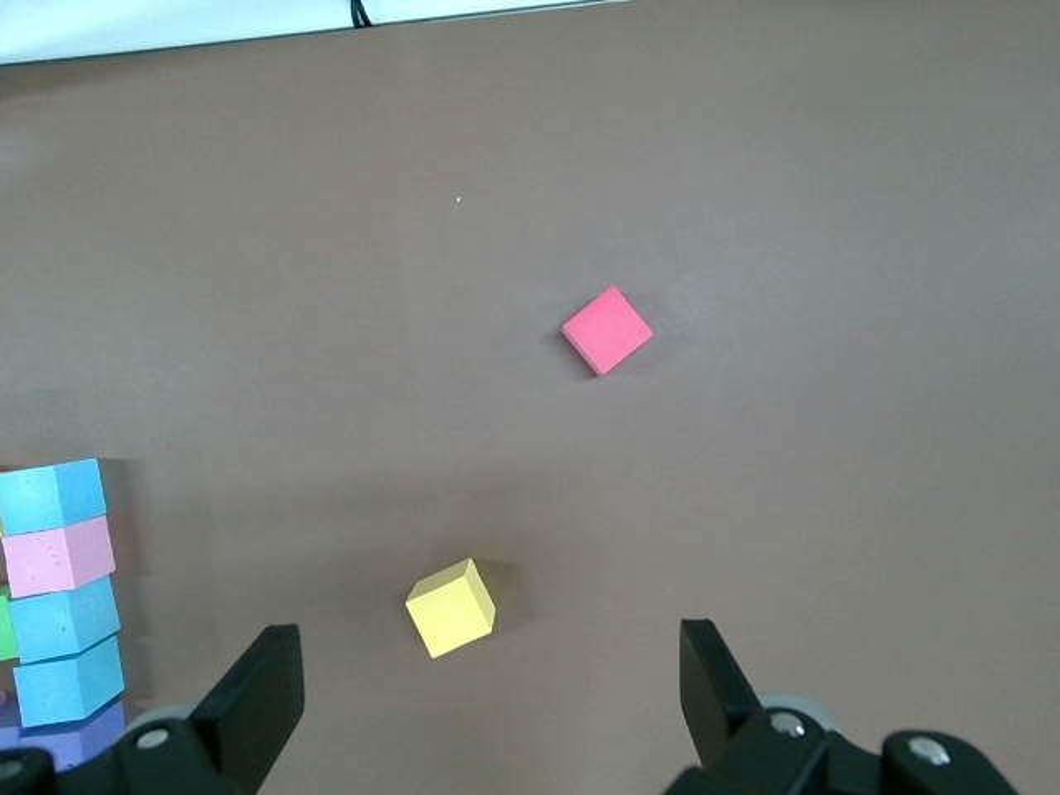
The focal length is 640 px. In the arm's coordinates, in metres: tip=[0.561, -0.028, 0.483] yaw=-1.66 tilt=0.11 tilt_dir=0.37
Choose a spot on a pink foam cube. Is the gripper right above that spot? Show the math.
Pink foam cube: at (608, 330)
Spot straight below the gripper: (542, 449)
Gap right in the image ≈ 0.063 m
Gap up in the image ≈ 0.114 m
Image right, in the arm's axes = (cos(yaw), sin(yaw)) = (cos(-1.66), sin(-1.66)) = (-0.089, -0.996)
Image up, in the arm's axes = (-sin(yaw), cos(yaw)) = (0.996, -0.089)
Move = gap right · image right + gap up · image up = 0.063 · (-0.089, -0.996) + 0.114 · (0.996, -0.089) = (0.108, -0.073) m
Goal = tip + move = (0.561, -0.028) + (0.108, -0.073) = (0.669, -0.101) m
Length of the move = √(0.108² + (-0.073)²) = 0.130 m
Lined up (within 0.02 m)? 0.130 ≥ 0.02, so no
